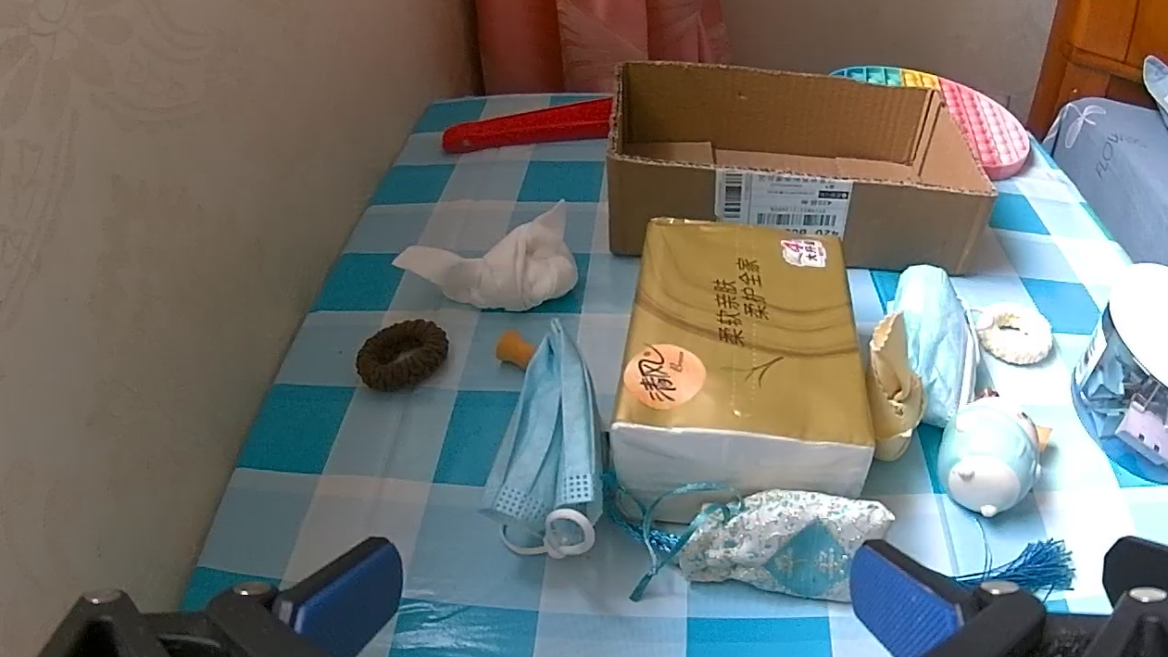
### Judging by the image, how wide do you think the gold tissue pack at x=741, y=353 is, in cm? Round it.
9 centimetres

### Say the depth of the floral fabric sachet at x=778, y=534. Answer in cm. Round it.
24 centimetres

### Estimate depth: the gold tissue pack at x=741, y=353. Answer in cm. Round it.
26 centimetres

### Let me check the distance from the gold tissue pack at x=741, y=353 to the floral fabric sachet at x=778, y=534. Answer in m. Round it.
0.07 metres

